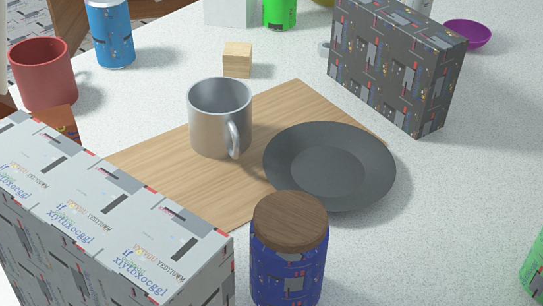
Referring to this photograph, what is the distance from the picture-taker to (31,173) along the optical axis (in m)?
0.342

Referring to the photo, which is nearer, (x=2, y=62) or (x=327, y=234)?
(x=327, y=234)

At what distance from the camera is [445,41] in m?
0.737

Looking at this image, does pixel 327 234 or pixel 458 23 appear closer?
pixel 327 234

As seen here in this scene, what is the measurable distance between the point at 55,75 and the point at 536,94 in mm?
766

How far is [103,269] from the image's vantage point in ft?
0.967

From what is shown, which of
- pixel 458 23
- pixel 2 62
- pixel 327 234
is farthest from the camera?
pixel 458 23

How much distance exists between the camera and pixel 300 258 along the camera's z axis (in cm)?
51.7

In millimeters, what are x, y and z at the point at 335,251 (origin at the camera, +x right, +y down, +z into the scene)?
(77, 118, 658)

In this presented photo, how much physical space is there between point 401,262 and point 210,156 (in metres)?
0.294

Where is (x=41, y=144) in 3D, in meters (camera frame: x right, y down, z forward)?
(-0.152, -0.006, 0.362)

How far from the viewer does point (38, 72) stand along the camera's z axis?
792mm

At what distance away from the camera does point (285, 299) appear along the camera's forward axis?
55.8 centimetres

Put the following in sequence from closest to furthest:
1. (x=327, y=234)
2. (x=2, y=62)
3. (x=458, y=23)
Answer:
1. (x=327, y=234)
2. (x=2, y=62)
3. (x=458, y=23)

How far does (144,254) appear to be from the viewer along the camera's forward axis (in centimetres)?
29.7

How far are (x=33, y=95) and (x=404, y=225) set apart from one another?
1.856 feet

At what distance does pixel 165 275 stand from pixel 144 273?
0.011 metres

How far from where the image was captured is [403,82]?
0.792 meters

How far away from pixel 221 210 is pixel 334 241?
0.148 m

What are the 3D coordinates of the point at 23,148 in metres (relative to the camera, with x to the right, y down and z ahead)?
(-0.163, -0.003, 0.359)

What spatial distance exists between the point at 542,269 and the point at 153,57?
0.691 metres

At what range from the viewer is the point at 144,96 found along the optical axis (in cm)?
88.1
